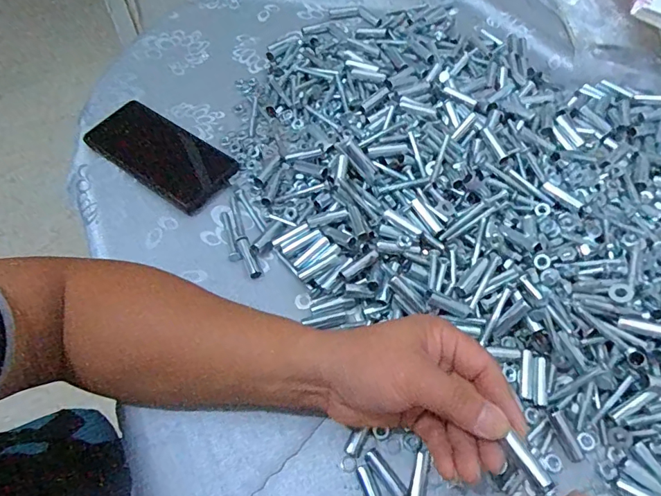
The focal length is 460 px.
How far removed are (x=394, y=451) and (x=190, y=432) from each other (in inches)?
6.20

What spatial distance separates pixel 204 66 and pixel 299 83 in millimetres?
136

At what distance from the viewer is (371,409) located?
29.9 centimetres

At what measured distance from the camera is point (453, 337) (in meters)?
0.308

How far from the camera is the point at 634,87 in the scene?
539 mm

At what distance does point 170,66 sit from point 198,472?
462 millimetres

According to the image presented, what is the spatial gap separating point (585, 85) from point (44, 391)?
0.840 metres

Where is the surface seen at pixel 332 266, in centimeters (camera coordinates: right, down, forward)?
(0.2, 1.6, 41.3)

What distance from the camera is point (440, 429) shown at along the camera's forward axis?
306 millimetres

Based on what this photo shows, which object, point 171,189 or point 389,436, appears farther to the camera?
point 171,189

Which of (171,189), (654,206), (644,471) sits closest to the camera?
(644,471)

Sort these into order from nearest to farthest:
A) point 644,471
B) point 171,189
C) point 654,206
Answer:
point 644,471
point 654,206
point 171,189

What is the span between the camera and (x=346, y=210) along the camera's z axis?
440 mm

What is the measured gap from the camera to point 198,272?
0.430 m

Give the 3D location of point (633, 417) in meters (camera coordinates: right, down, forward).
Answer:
(0.227, 0.127, 0.345)

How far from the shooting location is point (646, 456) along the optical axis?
34.0 centimetres

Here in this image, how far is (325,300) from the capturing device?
40.8 centimetres

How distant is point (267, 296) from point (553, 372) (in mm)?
248

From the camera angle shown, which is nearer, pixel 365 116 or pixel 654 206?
pixel 654 206

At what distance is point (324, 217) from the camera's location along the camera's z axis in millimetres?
436

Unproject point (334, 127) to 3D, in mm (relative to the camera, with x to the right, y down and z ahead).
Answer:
(4, -131, 501)

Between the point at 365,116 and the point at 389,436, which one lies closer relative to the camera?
the point at 389,436

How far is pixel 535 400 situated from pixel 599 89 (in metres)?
0.386
